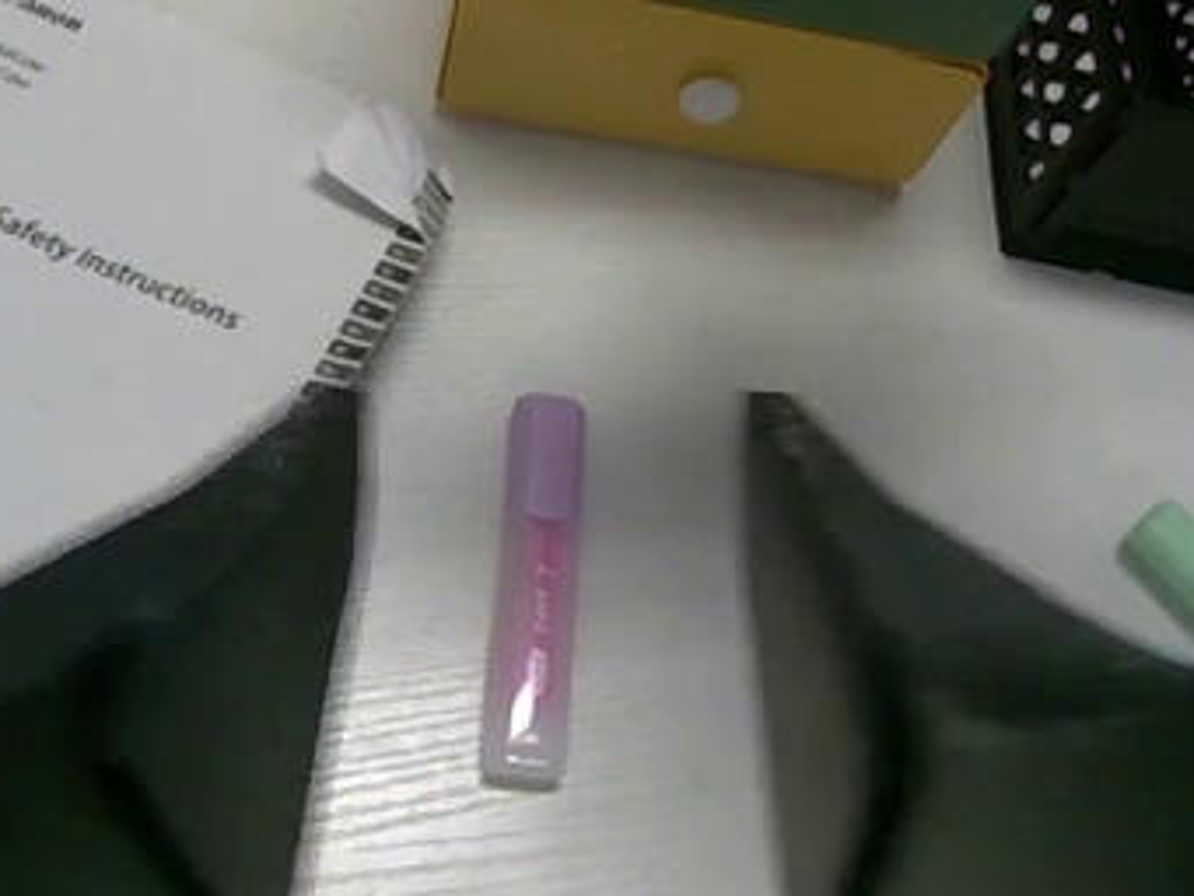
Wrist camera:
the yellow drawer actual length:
7.1 inches
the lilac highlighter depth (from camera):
15.6 inches
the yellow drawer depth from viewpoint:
18.7 inches
